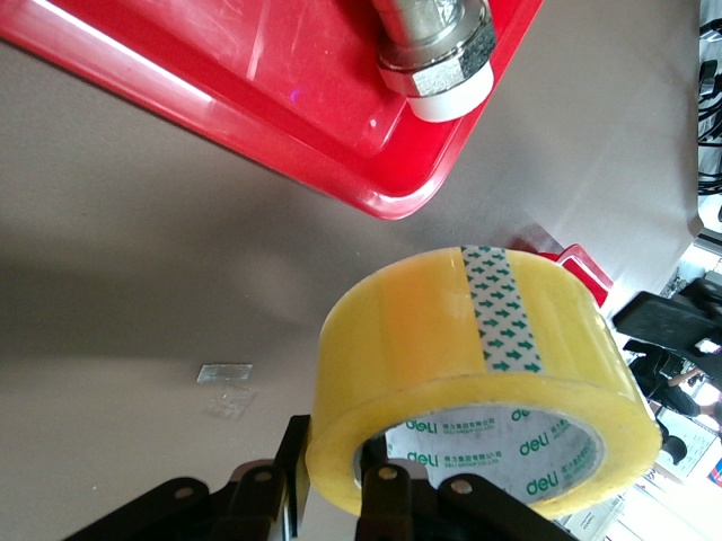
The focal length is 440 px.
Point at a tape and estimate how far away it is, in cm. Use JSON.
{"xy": [451, 361], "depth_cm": 11.1}
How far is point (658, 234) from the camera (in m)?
0.763
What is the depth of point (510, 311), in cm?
12.0
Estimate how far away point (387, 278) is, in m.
0.140
